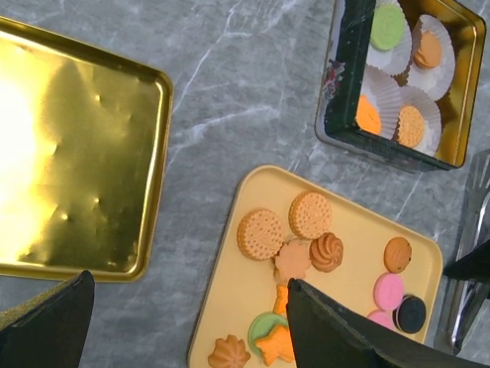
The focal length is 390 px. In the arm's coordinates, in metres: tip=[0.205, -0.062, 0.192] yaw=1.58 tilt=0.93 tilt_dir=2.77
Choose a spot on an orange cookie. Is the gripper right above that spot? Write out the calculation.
Orange cookie: at (259, 233)
Going straight down, the gripper lands at: (97, 251)
Gap right in the image ≈ 0.145 m
Gap up in the image ≈ 0.016 m
Image right, in the arm's axes = (cos(yaw), sin(yaw)) = (cos(1.58), sin(1.58)) = (-0.009, 1.000)
Image up, in the arm's axes = (-sin(yaw), cos(yaw)) = (-1.000, -0.009)
Move = gap right × image right + gap up × image up = 0.145 × (-0.009, 1.000) + 0.016 × (-1.000, -0.009) = (-0.017, 0.145) m
Target = tip + move = (0.205, -0.062) + (-0.017, 0.145) = (0.188, 0.083) m
Distance to move = √((-0.017)² + 0.145²) = 0.146 m
Lined up (within 0.02 m)? 0.146 ≥ 0.02, so no
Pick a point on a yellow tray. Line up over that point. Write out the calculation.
Yellow tray: at (33, 142)
Going straight down, the gripper lands at: (97, 251)
Gap right in the image ≈ -0.048 m
Gap up in the image ≈ 0.083 m
Image right, in the arm's axes = (cos(yaw), sin(yaw)) = (cos(1.58), sin(1.58)) = (-0.009, 1.000)
Image up, in the arm's axes = (-sin(yaw), cos(yaw)) = (-1.000, -0.009)
Move = gap right × image right + gap up × image up = -0.048 × (-0.009, 1.000) + 0.083 × (-1.000, -0.009) = (-0.083, -0.049) m
Target = tip + move = (0.205, -0.062) + (-0.083, -0.049) = (0.122, -0.111) m
Distance to move = √((-0.083)² + (-0.049)²) = 0.096 m
Already lined up (within 0.02 m)? 0.096 ≥ 0.02, so no
